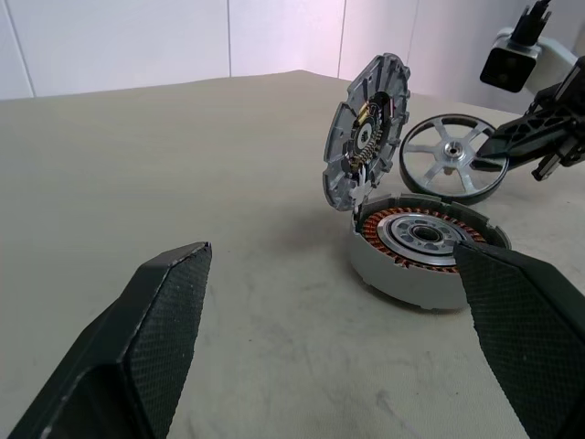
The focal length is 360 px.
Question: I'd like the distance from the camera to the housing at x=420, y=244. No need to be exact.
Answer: 22 centimetres

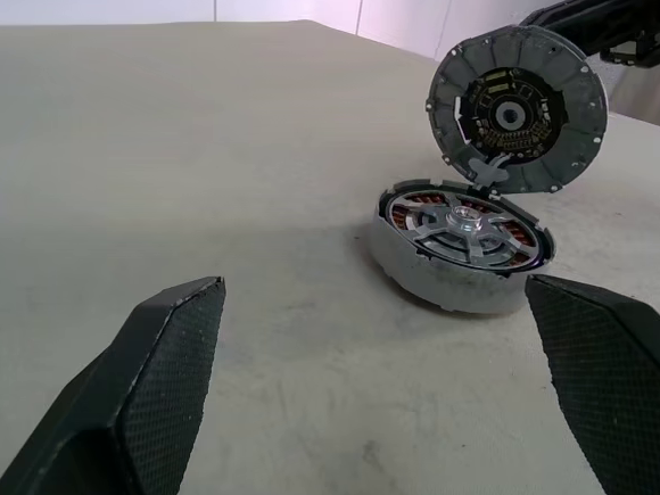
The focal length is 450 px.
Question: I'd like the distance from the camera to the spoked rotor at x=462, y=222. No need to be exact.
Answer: 23 centimetres

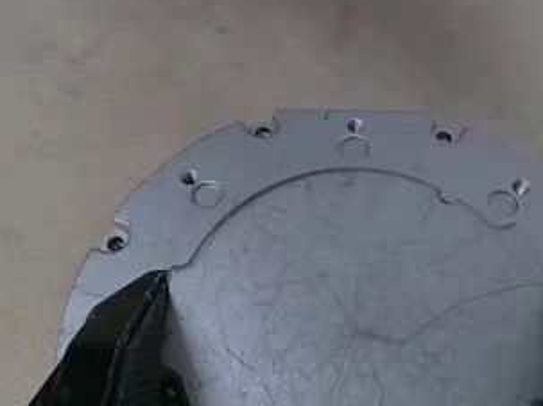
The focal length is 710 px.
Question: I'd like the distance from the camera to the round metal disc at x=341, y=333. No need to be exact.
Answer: 10 centimetres

